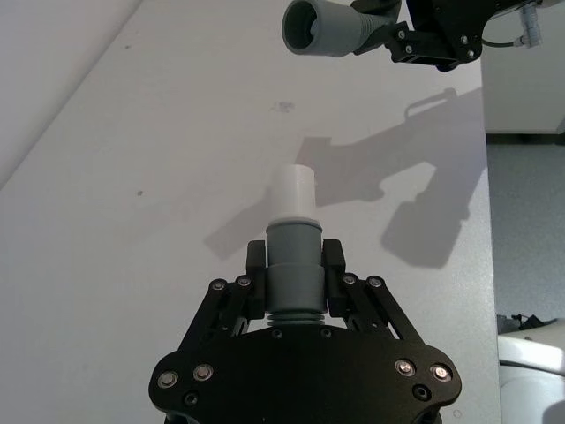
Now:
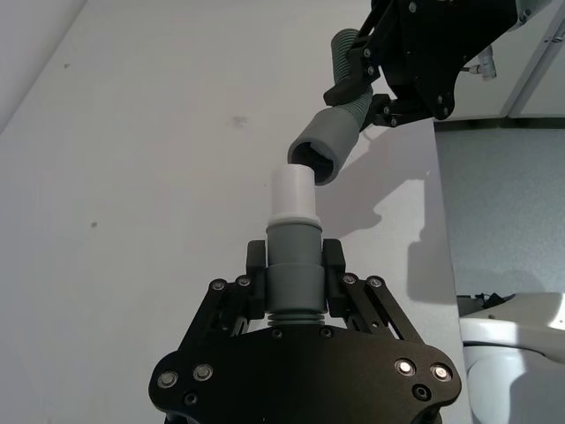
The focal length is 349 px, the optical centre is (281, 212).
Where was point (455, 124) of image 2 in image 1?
[505, 139]
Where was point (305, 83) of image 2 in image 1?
[354, 77]
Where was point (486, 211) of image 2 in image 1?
[532, 230]
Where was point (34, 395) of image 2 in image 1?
[75, 341]
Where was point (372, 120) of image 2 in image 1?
moved
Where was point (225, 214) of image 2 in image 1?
[264, 196]
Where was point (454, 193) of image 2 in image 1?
[497, 209]
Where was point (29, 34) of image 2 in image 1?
[99, 17]
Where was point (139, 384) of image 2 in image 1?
[169, 345]
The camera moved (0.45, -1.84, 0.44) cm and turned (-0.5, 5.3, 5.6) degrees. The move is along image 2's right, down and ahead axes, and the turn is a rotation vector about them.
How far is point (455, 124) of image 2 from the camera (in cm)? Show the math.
Same point in image 1: (505, 139)
Lens distortion: small
Corrected for the turn = (505, 139) rotated by (0.5, -5.3, -5.6) degrees = (455, 121)
Shift in y = 121 - 124 = -3 px, too small to triangulate
Depth by eye: about 114.1 cm
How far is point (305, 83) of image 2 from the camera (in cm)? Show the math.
Same point in image 1: (354, 77)
Lens distortion: small
Corrected for the turn = (354, 77) rotated by (0.5, -5.3, -5.6) degrees = (308, 70)
Shift in y = 70 - 83 = -13 px
Pixels from centre = 70 - 212 = -142 px
Depth = (focal length * move down - pixels from centre * move ahead) / shift = (349 * (-1.84) - (-142) * 0.44) / (-13) = (-642.16 - (-62.48)) / (-13) = -579.68 / (-13) = 44.6 cm
